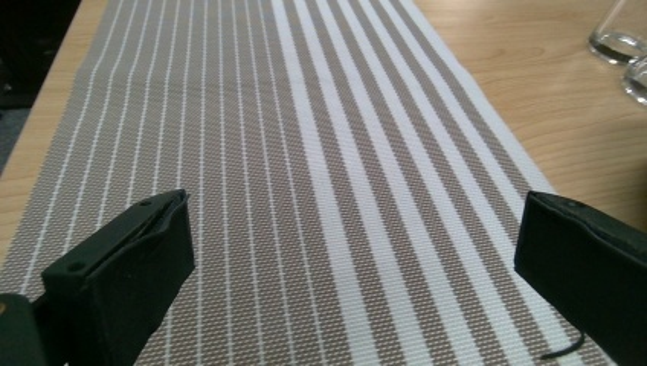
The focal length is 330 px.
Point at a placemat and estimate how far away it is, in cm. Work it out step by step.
Location: (328, 170)
Endpoints: (35, 183), (548, 183)
Size in pixels = 548 - 35 = 513 px
Real size: about 30.6 cm
Depth = focal length * real size / size in pixels = 330 * 30.6 / 513 = 19.7 cm
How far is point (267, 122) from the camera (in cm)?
22.5
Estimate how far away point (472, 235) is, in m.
0.183
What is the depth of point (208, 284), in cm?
15.6
